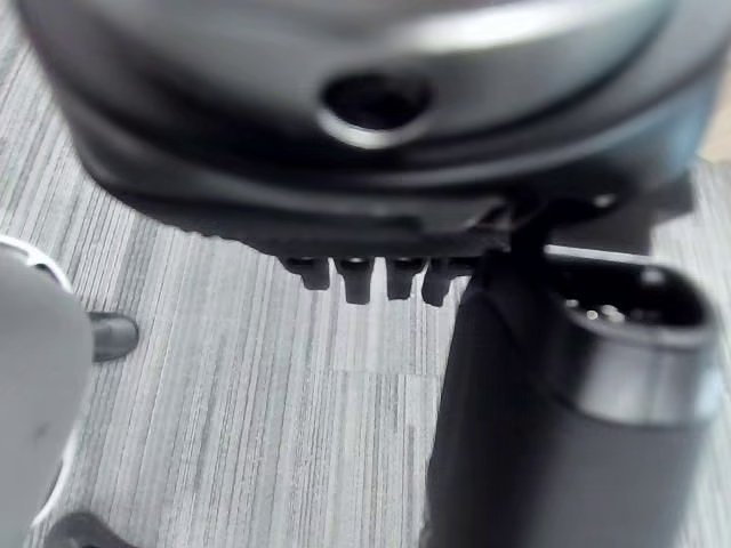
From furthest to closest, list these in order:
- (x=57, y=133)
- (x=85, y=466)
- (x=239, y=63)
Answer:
(x=57, y=133) → (x=85, y=466) → (x=239, y=63)

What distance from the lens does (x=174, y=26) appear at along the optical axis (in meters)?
0.04

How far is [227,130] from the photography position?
46mm

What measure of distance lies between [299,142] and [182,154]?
1.7 centimetres

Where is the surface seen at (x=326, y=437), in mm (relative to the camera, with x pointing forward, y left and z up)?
(536, 87, -224)

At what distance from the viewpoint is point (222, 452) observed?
48.0 cm

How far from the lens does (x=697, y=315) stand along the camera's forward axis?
2.09 inches

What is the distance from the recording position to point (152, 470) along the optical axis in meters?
0.45

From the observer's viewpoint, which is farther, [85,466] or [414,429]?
[414,429]

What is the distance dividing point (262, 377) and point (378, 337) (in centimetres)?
20.1

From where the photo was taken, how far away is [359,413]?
56.3 cm

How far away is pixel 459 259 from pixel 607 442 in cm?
4.9

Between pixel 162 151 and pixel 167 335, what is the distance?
51.0 centimetres

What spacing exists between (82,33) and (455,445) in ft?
0.27

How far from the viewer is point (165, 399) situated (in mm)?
463

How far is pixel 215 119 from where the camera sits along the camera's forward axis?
0.04 meters

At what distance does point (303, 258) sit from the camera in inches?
4.18

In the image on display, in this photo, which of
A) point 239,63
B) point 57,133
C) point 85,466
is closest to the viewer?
point 239,63

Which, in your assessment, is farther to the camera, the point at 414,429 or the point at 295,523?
the point at 414,429

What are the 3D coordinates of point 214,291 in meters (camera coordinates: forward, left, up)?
(0.505, 0.249, 0.006)

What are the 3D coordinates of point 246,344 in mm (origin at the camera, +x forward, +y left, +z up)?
(511, 204, -73)

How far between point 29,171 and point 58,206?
0.189 ft

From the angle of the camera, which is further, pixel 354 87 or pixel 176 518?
pixel 176 518
